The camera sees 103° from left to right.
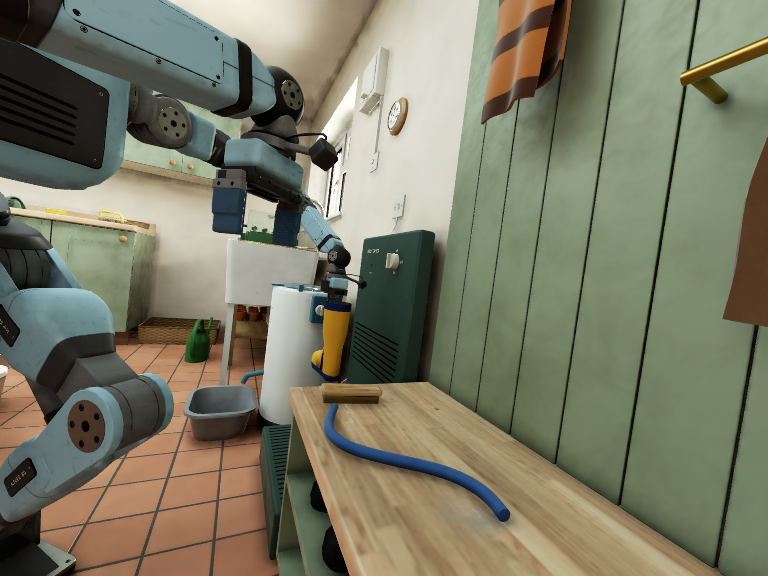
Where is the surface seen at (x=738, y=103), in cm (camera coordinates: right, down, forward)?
(44.3, -23.0, 38.2)

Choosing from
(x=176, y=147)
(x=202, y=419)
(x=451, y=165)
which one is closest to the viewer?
(x=176, y=147)

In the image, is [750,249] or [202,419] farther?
[202,419]

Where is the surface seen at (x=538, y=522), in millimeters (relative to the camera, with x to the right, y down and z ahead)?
(204, 309, 403)

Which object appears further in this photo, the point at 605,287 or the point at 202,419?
the point at 202,419

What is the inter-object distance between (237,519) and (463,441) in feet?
2.525

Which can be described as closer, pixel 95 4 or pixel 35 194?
pixel 95 4

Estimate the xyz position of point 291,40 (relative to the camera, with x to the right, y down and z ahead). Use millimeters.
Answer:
(-636, -1703, 2104)

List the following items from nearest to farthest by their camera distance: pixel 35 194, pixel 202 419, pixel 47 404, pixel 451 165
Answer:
pixel 47 404
pixel 451 165
pixel 202 419
pixel 35 194

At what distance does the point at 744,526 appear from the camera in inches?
13.56

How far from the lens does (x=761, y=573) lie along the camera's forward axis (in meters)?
0.331

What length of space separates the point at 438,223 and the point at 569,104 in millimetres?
448

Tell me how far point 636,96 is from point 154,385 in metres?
1.014

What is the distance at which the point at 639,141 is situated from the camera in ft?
1.560

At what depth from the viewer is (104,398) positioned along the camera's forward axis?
1.766 ft

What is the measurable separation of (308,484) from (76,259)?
250.9cm

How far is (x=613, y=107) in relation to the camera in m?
0.515

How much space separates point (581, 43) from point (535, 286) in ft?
1.528

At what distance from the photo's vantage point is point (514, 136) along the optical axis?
2.324 ft

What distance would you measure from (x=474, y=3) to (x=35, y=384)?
1475 millimetres

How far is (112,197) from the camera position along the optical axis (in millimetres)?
2618

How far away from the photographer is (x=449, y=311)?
854 mm

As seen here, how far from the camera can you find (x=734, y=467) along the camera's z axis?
36.2 cm
